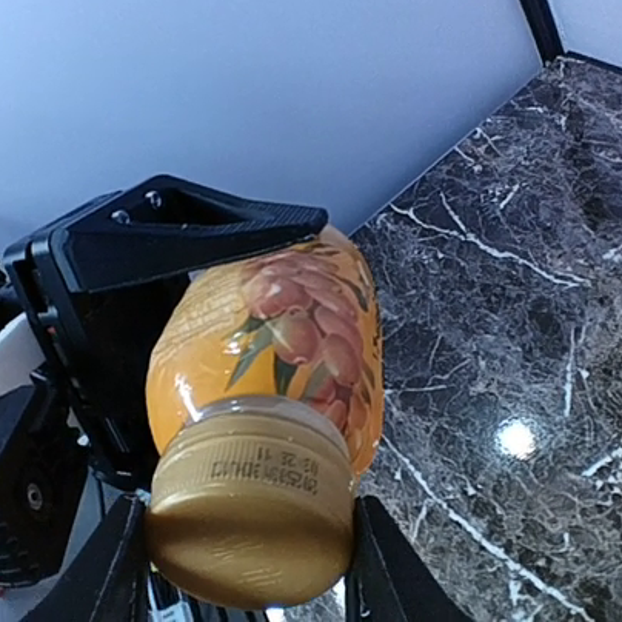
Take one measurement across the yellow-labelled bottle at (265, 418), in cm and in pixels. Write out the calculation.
Real size ≈ 5.5 cm
Opposite edges: (150, 418), (381, 418)
Size in pixels = 381 - 150 = 231 px
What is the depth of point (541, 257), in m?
0.479
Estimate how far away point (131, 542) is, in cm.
7.7
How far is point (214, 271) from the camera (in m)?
0.151
